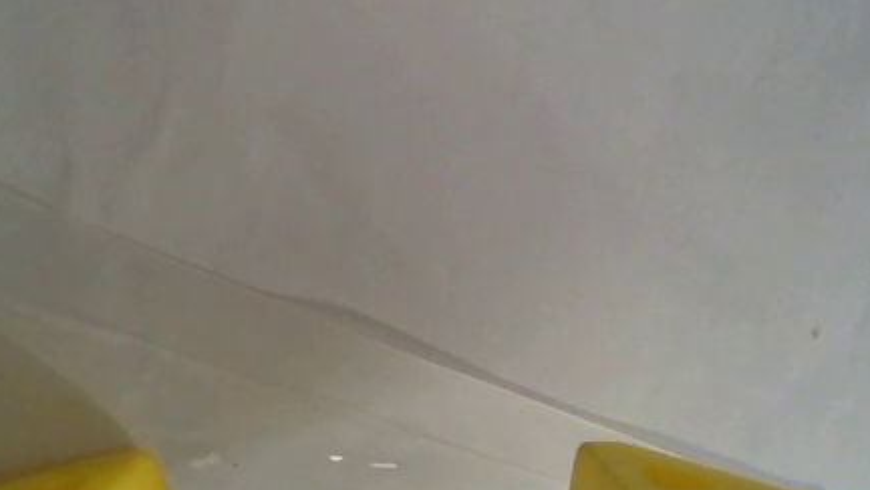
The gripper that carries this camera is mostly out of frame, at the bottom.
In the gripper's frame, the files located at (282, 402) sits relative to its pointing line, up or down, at 0.01 metres up.
